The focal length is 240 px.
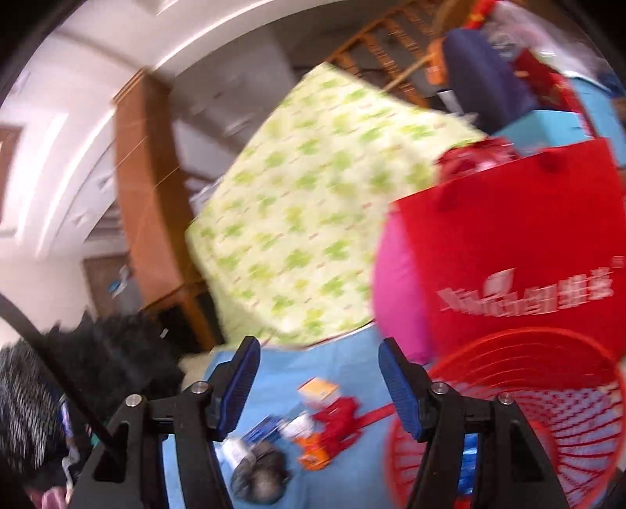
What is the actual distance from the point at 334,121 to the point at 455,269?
3.092 feet

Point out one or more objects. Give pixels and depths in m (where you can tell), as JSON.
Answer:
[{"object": "red mesh basket", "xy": [548, 411]}, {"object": "red wrapper", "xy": [339, 425], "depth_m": 0.340}, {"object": "small orange-topped box", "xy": [318, 390], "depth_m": 0.447}, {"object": "dark crumpled bag", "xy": [260, 472], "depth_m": 0.268}, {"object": "red shopping bag", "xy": [509, 243], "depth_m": 0.189}, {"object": "orange wrapper", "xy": [313, 456], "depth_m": 0.294}]

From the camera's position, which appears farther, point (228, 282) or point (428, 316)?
point (228, 282)

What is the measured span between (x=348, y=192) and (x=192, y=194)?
4220 mm

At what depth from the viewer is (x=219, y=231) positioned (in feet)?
4.069

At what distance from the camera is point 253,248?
1192 mm

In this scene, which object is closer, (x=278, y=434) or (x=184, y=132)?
(x=278, y=434)

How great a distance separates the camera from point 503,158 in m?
0.314

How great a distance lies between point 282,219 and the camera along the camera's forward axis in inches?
45.72

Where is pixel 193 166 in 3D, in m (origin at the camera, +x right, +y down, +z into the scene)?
(-1.959, -1.721, 3.151)

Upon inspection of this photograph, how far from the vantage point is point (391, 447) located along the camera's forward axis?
156mm

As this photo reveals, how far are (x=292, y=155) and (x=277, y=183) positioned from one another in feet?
0.554

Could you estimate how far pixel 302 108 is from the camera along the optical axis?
1099 millimetres

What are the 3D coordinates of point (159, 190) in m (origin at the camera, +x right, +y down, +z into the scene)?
(-0.904, -0.489, 1.102)

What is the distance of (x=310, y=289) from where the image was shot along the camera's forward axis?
1.107 metres

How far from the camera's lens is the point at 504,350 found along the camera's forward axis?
209 millimetres

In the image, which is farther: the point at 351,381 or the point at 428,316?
the point at 351,381

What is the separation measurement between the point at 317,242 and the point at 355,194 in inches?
13.49
